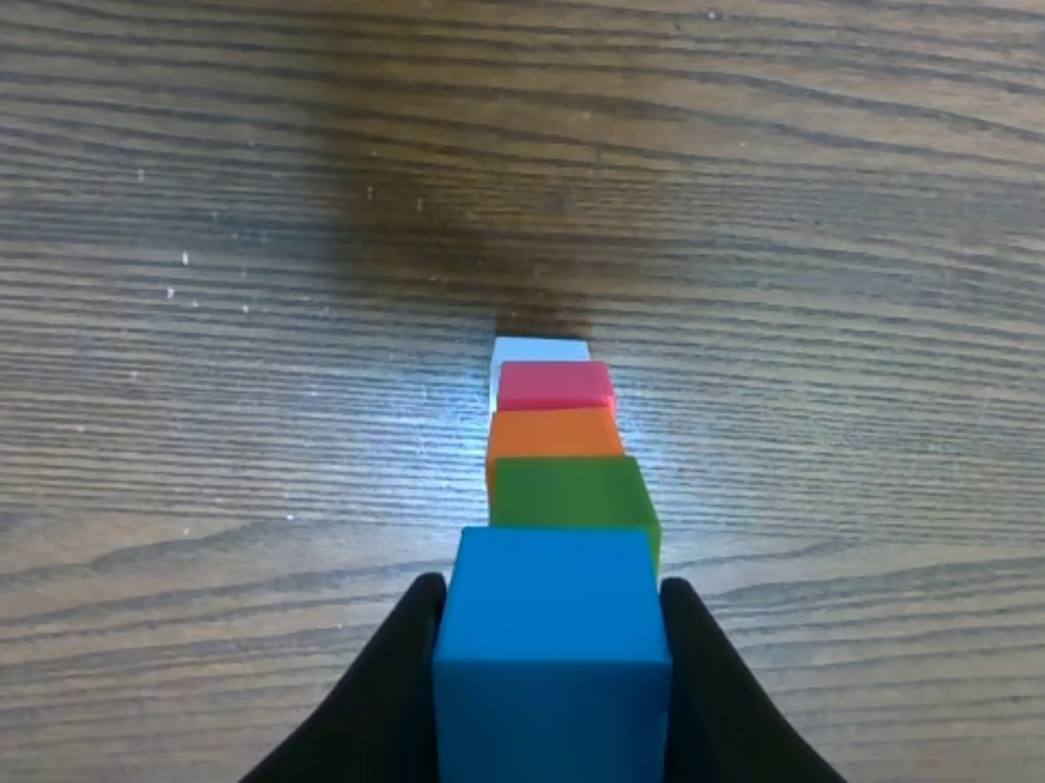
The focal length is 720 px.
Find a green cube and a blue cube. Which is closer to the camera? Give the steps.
Green cube: pixel (554, 490), depth ≈ 11.5 cm
Blue cube: pixel (554, 662), depth ≈ 7.4 cm
Depths: 7.4 < 11.5
Closer: blue cube
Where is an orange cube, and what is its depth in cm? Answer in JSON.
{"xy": [534, 433], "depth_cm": 13.4}
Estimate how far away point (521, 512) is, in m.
0.110
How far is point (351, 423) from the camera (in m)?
0.209
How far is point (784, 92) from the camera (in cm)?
18.3
